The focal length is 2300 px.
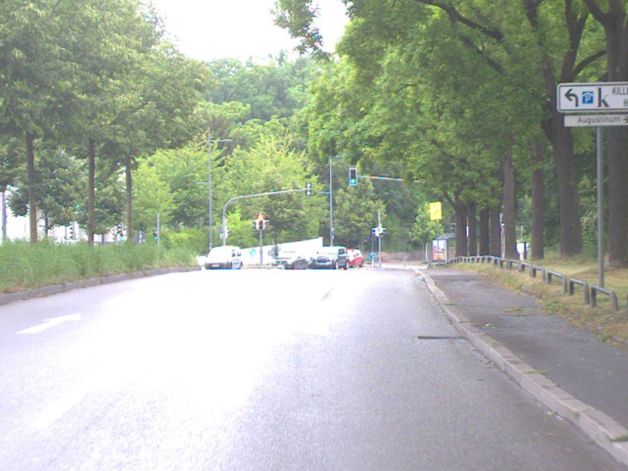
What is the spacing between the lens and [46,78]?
3873 cm

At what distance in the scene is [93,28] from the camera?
131 feet

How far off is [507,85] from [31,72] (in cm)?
1079

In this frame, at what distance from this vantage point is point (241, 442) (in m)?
14.4

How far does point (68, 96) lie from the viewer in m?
45.9

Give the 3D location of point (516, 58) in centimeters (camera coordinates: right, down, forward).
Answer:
(414, -362, 4714)

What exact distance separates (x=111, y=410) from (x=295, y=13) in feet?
97.5

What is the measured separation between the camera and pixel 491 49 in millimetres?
47027

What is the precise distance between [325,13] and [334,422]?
99.5 feet

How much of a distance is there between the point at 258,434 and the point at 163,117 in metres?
40.5

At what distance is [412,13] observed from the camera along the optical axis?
149 ft

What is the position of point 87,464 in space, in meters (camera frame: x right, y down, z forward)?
(-1.27, 1.28, 12.98)

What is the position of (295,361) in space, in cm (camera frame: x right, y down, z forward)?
(-17, 115, 2110)

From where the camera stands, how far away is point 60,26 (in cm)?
3752

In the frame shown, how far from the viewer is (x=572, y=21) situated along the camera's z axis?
169 feet

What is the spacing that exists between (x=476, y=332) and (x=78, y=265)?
17606 mm

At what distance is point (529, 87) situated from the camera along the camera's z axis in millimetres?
49654
